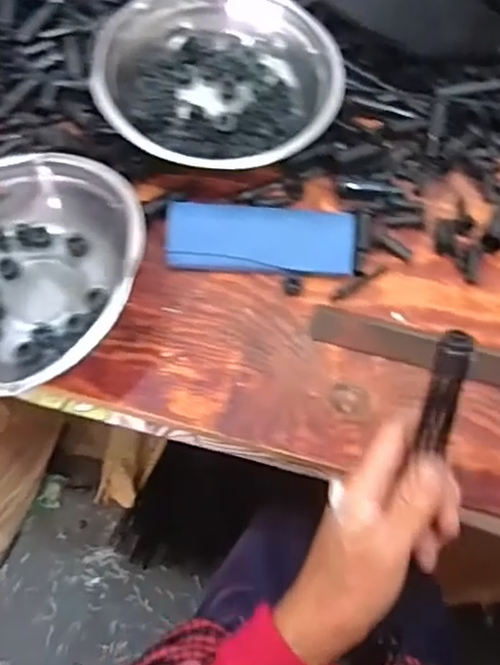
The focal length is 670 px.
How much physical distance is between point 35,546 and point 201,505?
29.9cm

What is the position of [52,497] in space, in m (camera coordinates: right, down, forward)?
(-0.359, 0.300, 1.249)

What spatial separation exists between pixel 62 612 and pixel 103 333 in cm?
83.6

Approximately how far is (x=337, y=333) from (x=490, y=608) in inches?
30.49

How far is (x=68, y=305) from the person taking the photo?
58.1 cm

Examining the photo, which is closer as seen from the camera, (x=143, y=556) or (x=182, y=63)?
(x=182, y=63)

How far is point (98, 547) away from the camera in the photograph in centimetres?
121.6

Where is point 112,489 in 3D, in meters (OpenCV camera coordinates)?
(-0.247, 0.283, 1.232)

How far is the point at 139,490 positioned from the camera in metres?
1.221

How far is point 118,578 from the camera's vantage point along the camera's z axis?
119.6 centimetres

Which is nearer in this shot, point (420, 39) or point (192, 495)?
point (420, 39)

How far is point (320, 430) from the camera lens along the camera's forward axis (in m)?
0.522

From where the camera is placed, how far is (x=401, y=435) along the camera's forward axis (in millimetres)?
402

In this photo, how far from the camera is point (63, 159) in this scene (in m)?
0.586

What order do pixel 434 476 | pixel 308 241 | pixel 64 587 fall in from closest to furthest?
pixel 434 476
pixel 308 241
pixel 64 587

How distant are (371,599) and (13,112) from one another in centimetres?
55.6

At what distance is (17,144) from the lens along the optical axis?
25.63 inches

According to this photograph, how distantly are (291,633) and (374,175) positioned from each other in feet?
1.379

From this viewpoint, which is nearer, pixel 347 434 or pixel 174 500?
pixel 347 434

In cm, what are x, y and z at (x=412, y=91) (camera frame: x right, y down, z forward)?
(17.6, -26.1, 70.3)

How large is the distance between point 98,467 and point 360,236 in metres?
0.886

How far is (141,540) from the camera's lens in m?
1.215

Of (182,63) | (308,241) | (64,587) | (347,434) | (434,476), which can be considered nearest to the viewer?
(434,476)
